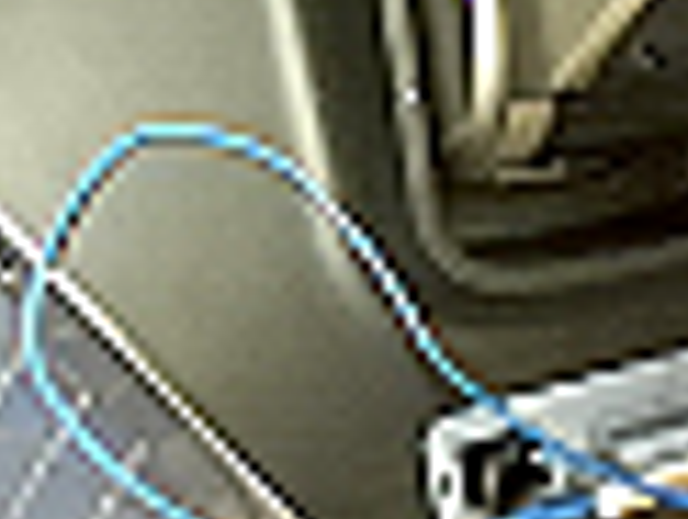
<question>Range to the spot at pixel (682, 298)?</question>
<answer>18.1 in.</answer>
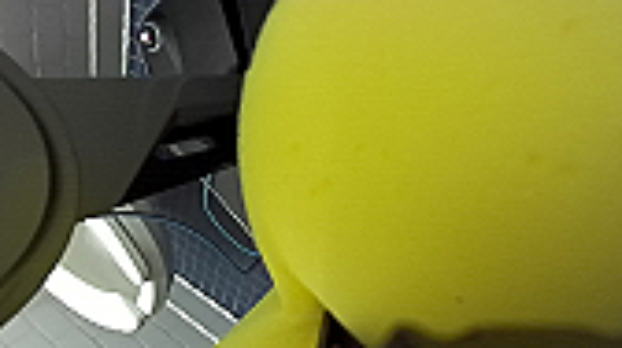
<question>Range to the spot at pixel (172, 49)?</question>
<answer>23.4 in.</answer>
